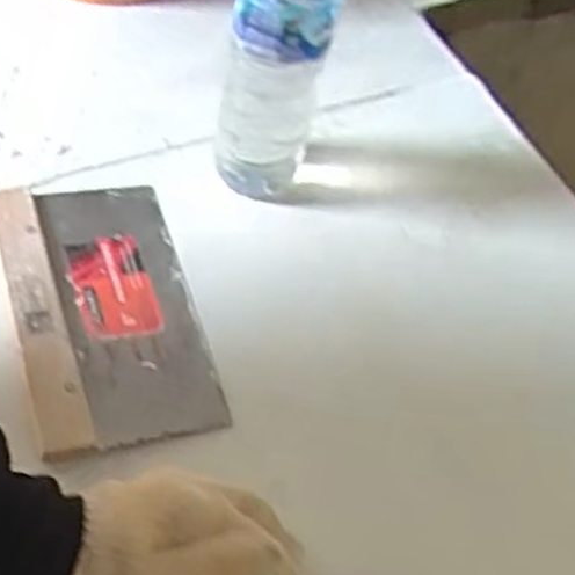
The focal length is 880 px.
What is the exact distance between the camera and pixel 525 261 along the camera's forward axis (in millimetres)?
633

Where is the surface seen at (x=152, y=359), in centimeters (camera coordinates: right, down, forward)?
(-8.4, 4.5, 53.8)

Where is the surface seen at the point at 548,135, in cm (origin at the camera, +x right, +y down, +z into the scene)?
(30.4, -17.6, 107.0)

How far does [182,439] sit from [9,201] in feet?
0.670

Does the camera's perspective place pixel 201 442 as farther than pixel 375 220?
No

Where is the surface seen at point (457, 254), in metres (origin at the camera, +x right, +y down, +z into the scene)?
(0.120, -0.023, 0.639)

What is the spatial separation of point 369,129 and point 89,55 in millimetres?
238

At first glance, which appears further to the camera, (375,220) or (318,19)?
(375,220)

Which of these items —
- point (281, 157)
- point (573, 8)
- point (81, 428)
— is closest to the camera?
point (81, 428)

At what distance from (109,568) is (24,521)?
1.76 inches

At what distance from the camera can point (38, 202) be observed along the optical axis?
59.8 centimetres

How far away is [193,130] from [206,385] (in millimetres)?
216

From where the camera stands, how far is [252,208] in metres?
0.642

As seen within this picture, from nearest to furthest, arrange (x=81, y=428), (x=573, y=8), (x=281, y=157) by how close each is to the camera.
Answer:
(x=81, y=428), (x=281, y=157), (x=573, y=8)

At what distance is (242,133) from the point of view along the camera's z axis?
0.614 metres

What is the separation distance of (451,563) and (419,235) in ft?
0.743

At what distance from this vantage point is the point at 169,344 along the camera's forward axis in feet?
1.800

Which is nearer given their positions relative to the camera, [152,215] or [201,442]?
[201,442]

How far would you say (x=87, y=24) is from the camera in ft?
2.379

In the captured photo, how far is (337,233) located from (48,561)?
0.340 m

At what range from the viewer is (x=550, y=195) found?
0.639m

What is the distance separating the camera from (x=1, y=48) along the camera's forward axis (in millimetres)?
808

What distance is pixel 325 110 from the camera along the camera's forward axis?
2.304ft
